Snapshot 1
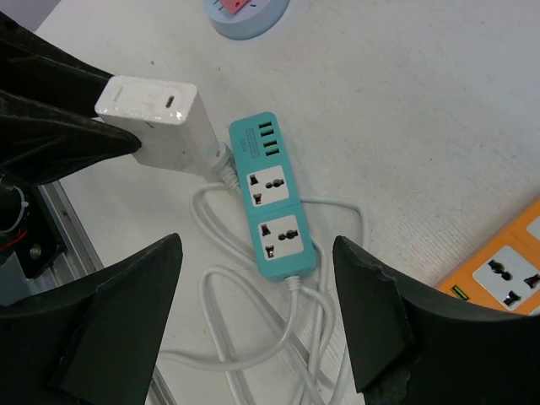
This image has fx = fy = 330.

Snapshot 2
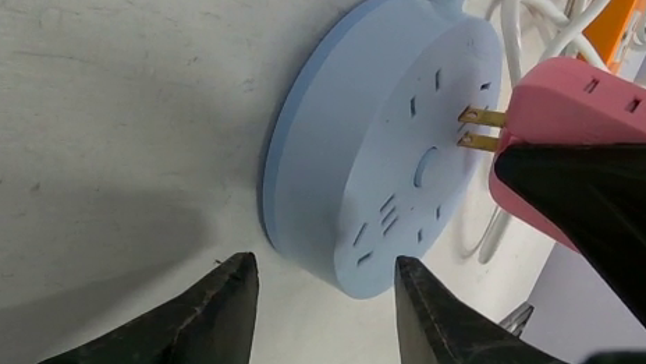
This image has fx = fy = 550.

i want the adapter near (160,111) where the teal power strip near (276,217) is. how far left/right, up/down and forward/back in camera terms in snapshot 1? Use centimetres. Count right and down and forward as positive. 6.4, 6.0, 11.2
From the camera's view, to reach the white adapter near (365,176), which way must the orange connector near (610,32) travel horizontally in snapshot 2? left
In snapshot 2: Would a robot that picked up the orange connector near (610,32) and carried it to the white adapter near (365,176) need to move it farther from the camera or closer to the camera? closer
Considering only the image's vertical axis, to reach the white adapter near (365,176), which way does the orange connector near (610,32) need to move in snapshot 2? down
